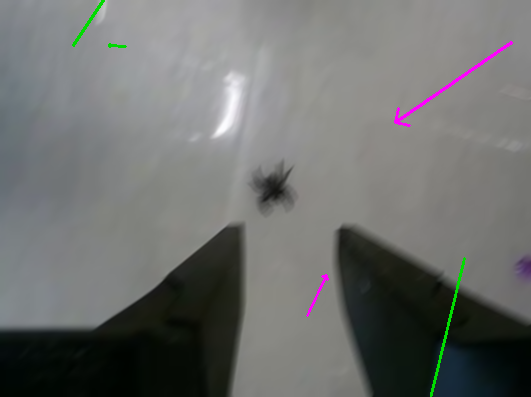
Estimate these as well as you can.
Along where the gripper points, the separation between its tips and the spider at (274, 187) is 157 mm.
